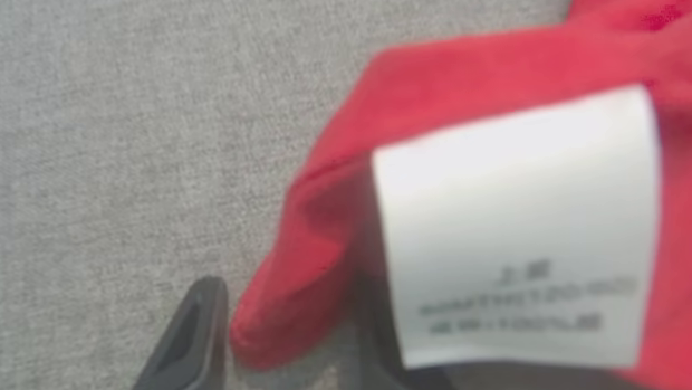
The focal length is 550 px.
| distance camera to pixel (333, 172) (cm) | 6 |
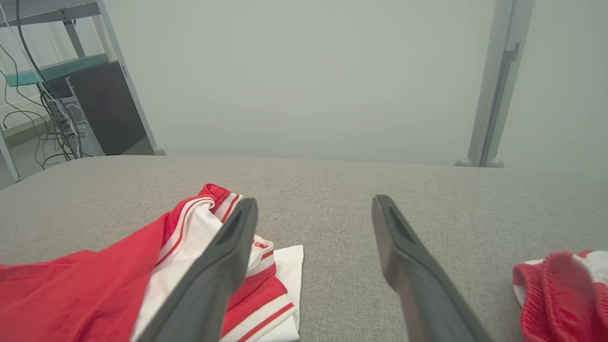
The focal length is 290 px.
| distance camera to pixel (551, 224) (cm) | 30 |
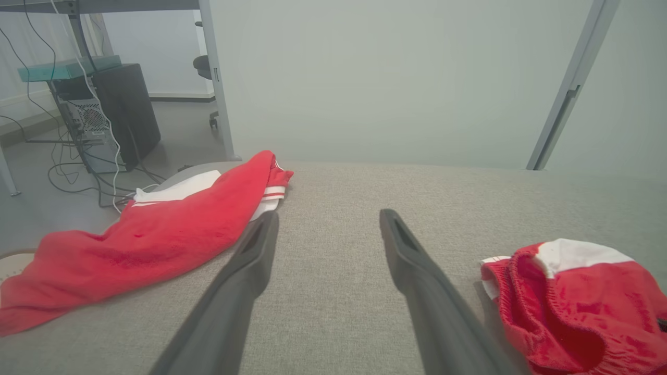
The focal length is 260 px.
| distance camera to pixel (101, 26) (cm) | 229 |
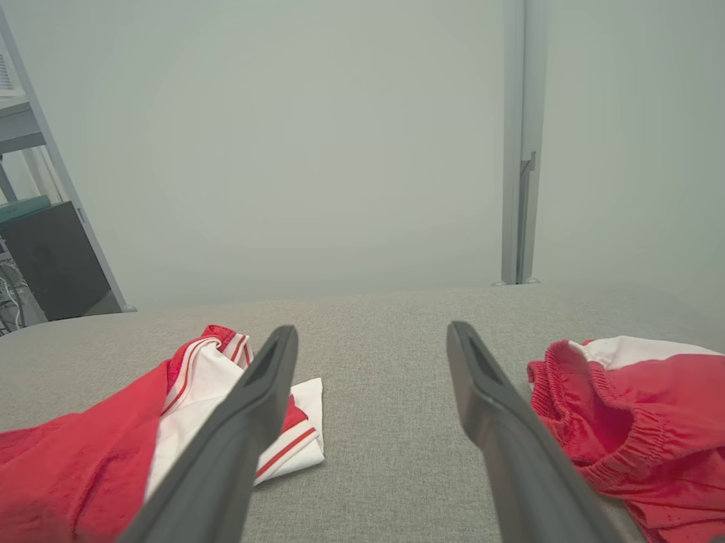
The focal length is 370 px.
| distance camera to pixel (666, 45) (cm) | 63 |
